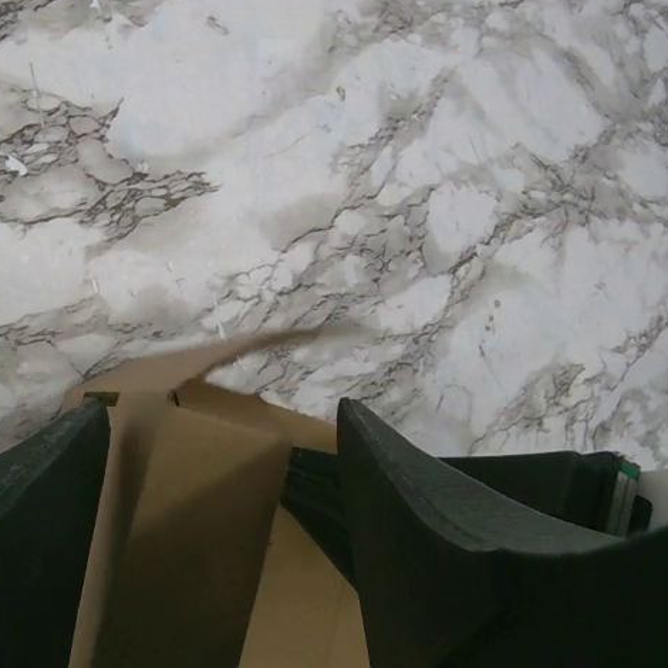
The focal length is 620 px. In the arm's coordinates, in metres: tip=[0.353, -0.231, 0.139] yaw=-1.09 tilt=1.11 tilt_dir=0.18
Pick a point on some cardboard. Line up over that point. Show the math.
Cardboard: at (216, 590)
Where the gripper would land: (172, 414)
Offset right in the image ≈ 0.015 m
Offset up in the image ≈ -0.049 m
Image right, in the arm's axes = (cos(yaw), sin(yaw)) = (cos(-1.09), sin(-1.09)) = (0.462, -0.887)
Image up, in the arm's axes = (-sin(yaw), cos(yaw)) = (0.887, 0.462)
Move = offset right × image right + offset up × image up = 0.015 × (0.462, -0.887) + (-0.049) × (0.887, 0.462) = (-0.037, -0.036) m
New position = tip + move = (0.353, -0.231) + (-0.037, -0.036) = (0.316, -0.267) m
Distance to move = √((-0.037)² + (-0.036)²) = 0.052 m
Lined up before moving (within 0.02 m)? 0.052 ≥ 0.02, so no
